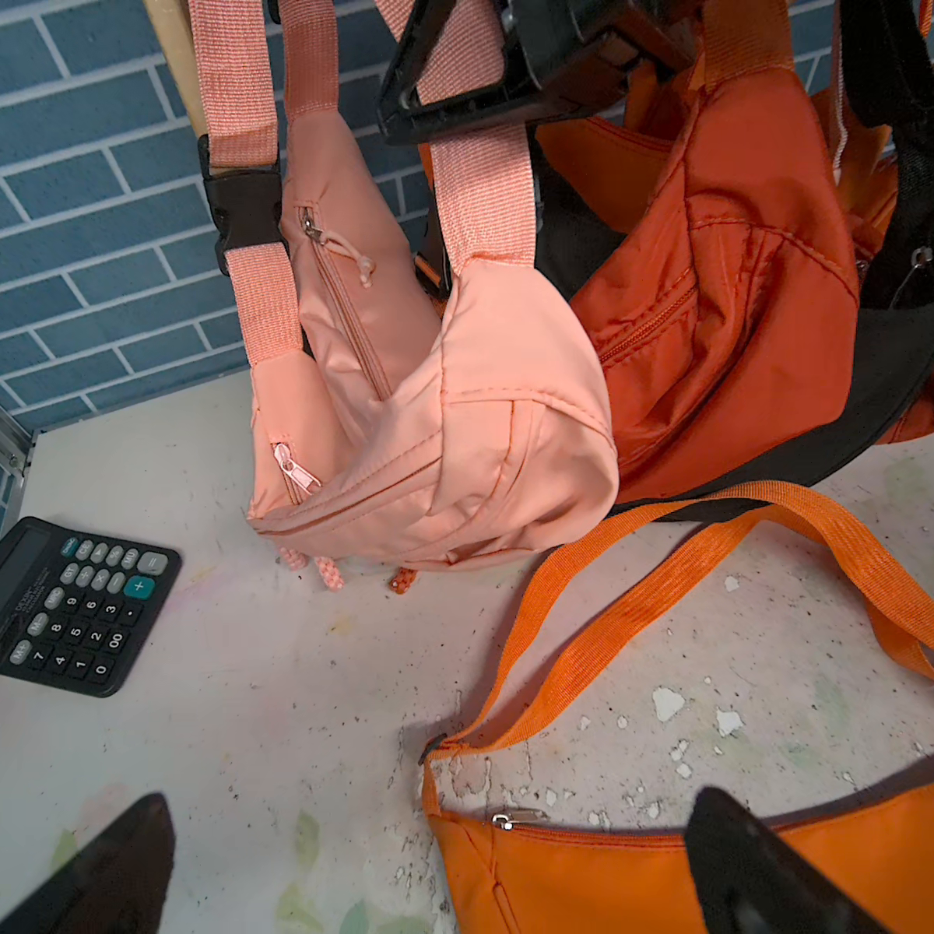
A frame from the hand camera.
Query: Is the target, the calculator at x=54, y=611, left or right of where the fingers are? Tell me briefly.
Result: Pretty sure it's left.
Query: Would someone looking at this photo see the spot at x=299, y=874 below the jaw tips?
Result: Yes.
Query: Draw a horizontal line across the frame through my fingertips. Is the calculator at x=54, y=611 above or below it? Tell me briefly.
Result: The calculator at x=54, y=611 appears above the fingertips in the frame.
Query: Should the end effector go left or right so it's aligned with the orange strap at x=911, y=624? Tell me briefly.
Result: Right, as far as I can tell.
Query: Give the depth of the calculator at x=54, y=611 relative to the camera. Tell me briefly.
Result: It's roughly 41 cm from the lens.
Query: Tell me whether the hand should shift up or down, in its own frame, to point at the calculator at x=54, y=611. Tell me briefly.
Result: It's down.
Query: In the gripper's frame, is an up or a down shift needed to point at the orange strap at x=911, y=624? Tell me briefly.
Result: The gripper should go down.
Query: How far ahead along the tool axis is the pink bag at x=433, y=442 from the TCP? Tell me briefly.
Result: Looks like 13 cm.
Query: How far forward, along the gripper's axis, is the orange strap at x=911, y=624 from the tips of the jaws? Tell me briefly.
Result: 18 cm from the fingertips.
